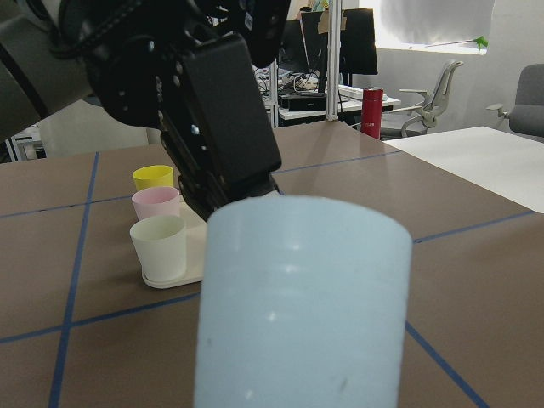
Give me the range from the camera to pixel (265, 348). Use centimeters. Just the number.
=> 12.8
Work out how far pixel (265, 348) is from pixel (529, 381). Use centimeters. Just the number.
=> 40.0
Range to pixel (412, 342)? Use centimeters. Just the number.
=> 45.4
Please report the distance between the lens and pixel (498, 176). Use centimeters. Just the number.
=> 114.2
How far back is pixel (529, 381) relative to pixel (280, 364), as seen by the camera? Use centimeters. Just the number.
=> 27.1
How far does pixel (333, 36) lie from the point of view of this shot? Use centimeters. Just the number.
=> 122.6
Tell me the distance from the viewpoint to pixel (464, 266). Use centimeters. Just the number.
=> 58.1
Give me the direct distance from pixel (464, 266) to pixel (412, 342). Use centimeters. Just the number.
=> 18.8
